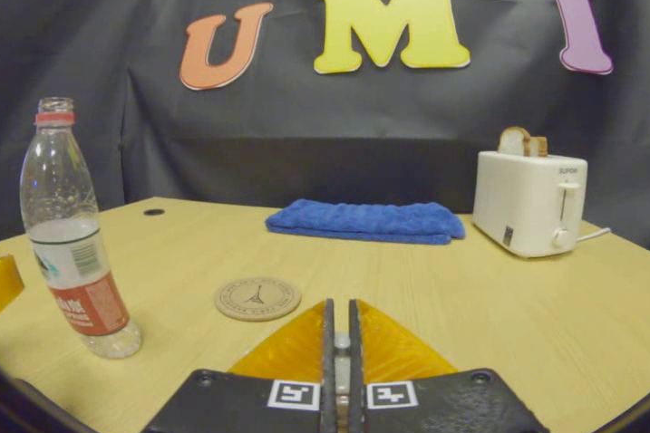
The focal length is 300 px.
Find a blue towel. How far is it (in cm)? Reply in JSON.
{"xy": [420, 223], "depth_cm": 55.3}
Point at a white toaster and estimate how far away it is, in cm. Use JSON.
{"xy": [528, 187], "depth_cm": 37.3}
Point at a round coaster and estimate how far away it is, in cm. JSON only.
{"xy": [255, 300], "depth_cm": 29.1}
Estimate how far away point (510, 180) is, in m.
0.422
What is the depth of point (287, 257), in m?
0.426
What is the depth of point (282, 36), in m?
0.686
